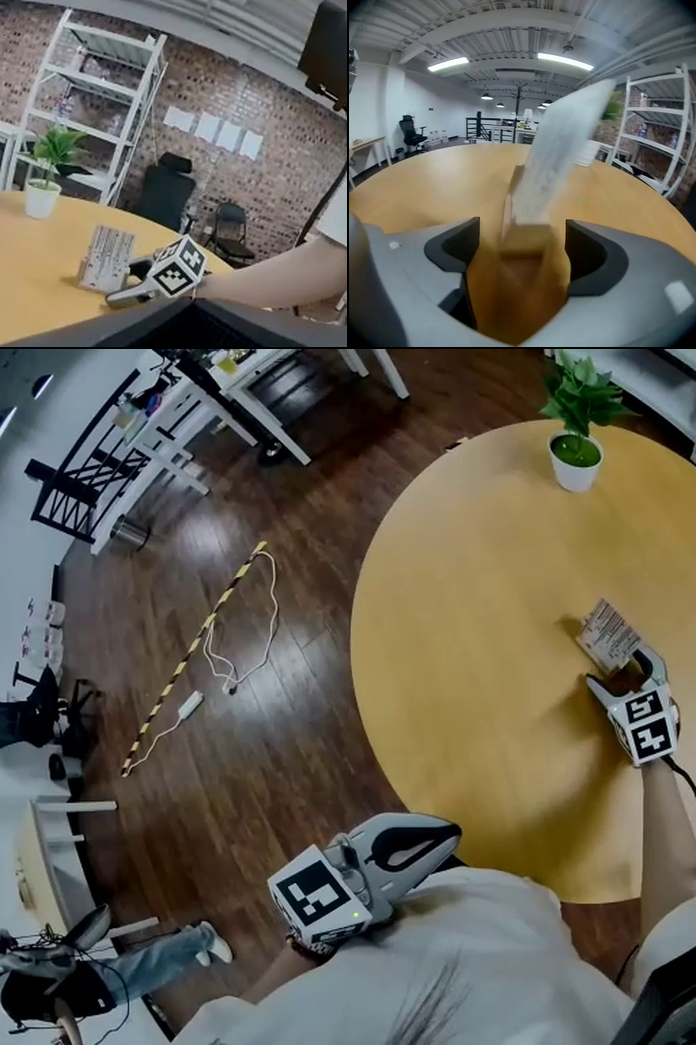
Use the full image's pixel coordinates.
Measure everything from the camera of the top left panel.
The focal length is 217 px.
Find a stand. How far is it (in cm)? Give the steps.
Location: (108, 258)
Edge pixels: (85, 254), (129, 265)
Size in pixels = sqrt((129 - 85)^2 + (265 - 254)^2) = 45 px
Actual size ≈ 9.8 cm
Distance = focal length * actual size / size in pixels = 217 * 9.8 / 45 = 47.3 cm
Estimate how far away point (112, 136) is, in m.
1.969
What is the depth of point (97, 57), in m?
2.435
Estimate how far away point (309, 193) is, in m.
3.064
